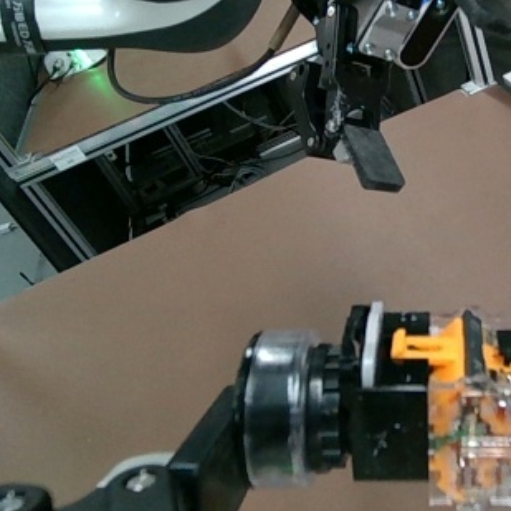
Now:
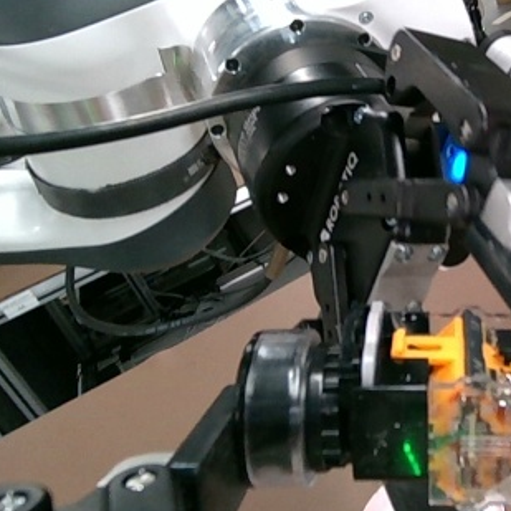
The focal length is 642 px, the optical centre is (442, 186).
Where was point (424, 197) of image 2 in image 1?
moved
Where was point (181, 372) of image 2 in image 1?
[211, 230]
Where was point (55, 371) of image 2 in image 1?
[108, 222]
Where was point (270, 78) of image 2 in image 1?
moved
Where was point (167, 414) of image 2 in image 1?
[198, 266]
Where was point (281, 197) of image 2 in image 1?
moved
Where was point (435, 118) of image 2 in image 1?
moved
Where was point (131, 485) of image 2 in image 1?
on the gripper
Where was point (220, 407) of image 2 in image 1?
on the gripper
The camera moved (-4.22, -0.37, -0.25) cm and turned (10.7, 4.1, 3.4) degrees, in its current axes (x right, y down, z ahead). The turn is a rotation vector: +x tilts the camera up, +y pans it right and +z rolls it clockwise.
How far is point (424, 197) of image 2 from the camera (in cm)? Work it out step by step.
In image 1: it moved, so can't triangulate
Estimated depth ≈ 19.7 cm
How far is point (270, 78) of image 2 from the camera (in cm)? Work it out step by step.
In image 1: it moved, so can't triangulate
Estimated depth ≈ 26.0 cm
